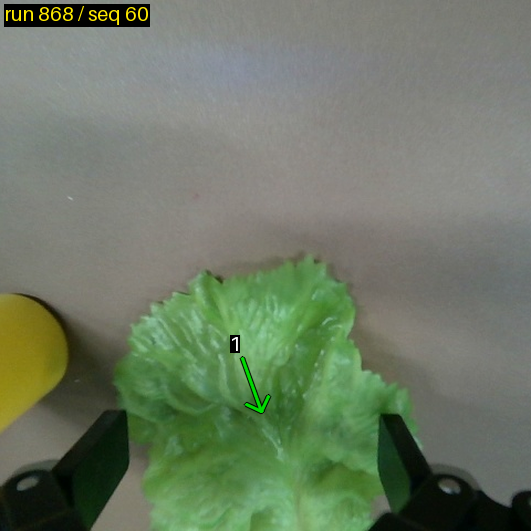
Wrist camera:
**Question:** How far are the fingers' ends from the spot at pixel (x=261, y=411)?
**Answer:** 0.7 cm.

